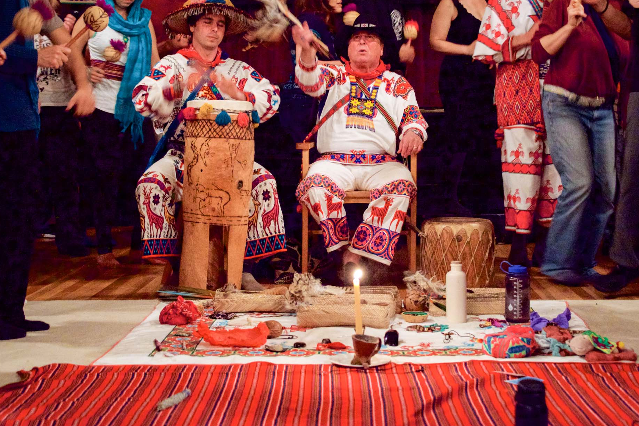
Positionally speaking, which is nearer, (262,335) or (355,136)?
(262,335)

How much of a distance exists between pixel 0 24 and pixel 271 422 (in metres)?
2.17

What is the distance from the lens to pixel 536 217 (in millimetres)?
4529

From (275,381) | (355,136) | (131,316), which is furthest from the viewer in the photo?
(355,136)

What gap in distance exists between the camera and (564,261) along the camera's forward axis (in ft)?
13.4

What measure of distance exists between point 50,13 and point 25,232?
39.4 inches

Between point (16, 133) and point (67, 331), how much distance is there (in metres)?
0.92

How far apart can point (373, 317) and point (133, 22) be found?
2.90 meters

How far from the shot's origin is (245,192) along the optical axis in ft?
12.7

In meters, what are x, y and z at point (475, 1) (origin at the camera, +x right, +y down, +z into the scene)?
(1.11, -1.50, 5.01)

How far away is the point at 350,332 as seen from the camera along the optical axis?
122 inches

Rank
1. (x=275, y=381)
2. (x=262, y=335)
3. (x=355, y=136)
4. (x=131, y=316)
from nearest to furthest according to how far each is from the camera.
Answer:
(x=275, y=381) < (x=262, y=335) < (x=131, y=316) < (x=355, y=136)

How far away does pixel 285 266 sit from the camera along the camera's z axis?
4537 mm

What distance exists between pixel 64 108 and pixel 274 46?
220 cm

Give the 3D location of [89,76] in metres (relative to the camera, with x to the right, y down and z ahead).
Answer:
(-1.58, -0.94, 4.83)

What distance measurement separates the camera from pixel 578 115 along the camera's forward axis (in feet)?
13.2

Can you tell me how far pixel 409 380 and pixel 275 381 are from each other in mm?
459

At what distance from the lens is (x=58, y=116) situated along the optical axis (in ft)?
17.1

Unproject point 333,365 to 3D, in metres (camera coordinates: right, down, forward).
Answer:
(0.05, 0.56, 2.58)

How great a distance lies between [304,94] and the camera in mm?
4797

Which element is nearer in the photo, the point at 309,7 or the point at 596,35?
the point at 596,35

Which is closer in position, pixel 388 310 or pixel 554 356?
pixel 554 356

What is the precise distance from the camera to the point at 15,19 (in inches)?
119
